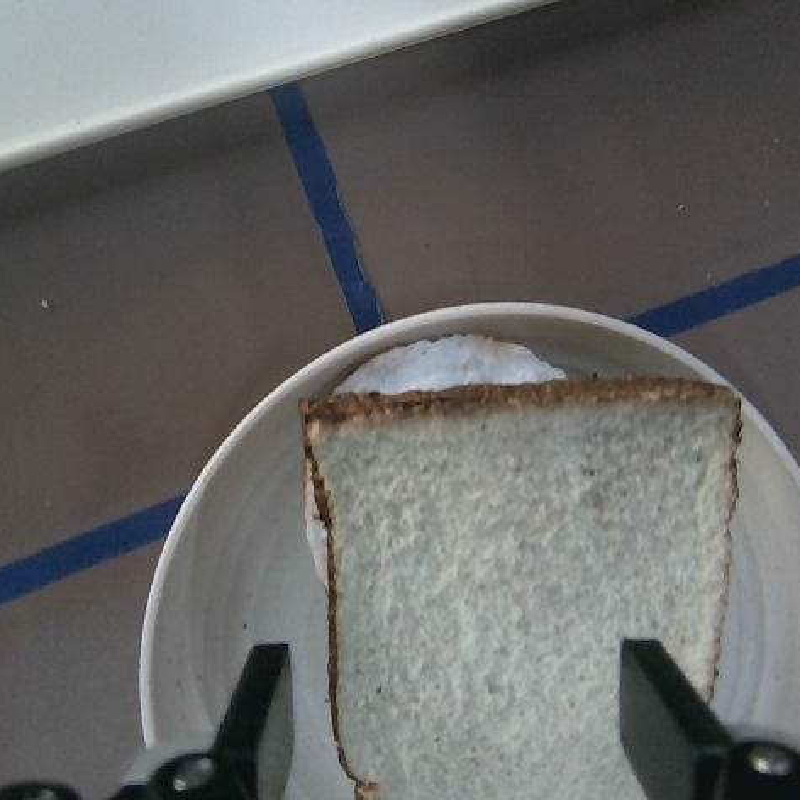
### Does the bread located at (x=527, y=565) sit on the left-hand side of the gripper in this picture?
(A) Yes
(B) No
B

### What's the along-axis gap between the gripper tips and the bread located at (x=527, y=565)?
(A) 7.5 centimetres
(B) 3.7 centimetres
B

